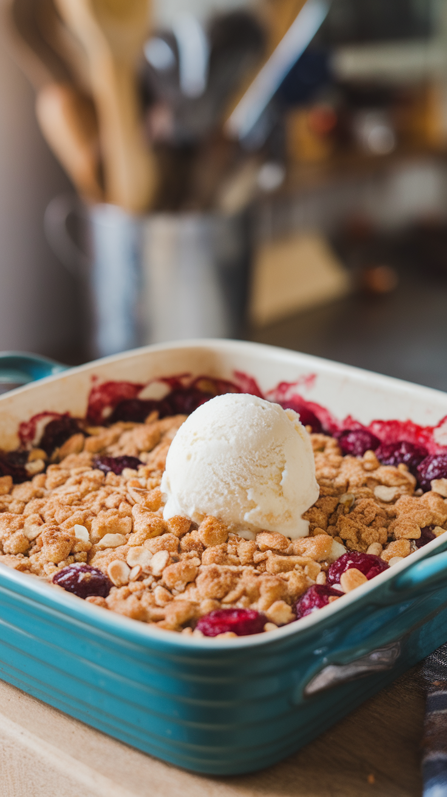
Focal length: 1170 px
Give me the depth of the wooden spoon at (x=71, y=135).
0.840 m
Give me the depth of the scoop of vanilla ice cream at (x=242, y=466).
0.454 m
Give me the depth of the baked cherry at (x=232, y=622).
0.385 m
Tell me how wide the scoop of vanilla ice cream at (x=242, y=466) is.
0.060 m
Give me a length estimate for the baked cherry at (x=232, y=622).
0.023 m
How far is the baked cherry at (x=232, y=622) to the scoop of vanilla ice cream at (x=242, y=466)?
0.084 m
